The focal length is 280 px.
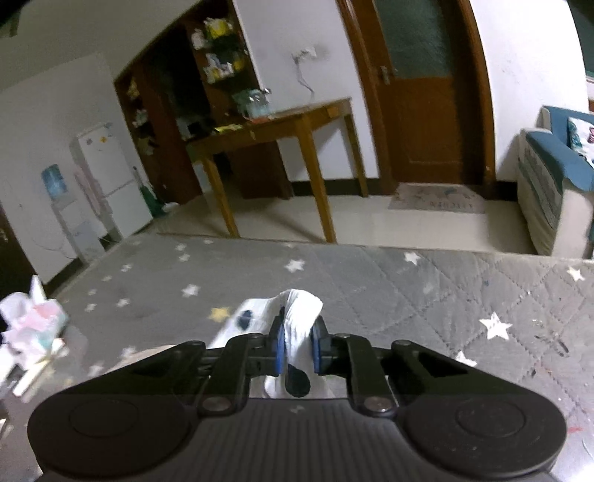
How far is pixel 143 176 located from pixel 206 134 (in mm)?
1060

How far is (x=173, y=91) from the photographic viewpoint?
2916 mm

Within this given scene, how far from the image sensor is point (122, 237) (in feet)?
9.30

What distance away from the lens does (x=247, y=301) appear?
0.30 metres

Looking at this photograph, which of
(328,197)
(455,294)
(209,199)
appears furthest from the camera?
(209,199)

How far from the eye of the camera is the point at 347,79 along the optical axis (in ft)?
5.21

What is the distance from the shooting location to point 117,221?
273.4cm

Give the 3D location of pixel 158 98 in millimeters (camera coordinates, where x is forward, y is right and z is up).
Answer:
(2668, -1686, 1951)

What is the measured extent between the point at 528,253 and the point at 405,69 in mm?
1472

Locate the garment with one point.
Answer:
[299, 315]

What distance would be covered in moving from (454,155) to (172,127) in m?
3.13

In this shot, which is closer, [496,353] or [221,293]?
[496,353]

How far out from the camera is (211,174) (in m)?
1.63

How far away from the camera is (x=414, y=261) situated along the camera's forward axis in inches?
11.11

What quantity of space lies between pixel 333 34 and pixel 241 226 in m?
1.65

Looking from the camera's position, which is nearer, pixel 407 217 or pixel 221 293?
pixel 221 293

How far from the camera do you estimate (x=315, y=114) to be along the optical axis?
1253 mm

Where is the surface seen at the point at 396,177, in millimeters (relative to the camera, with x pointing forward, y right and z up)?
(2014, 789, 639)
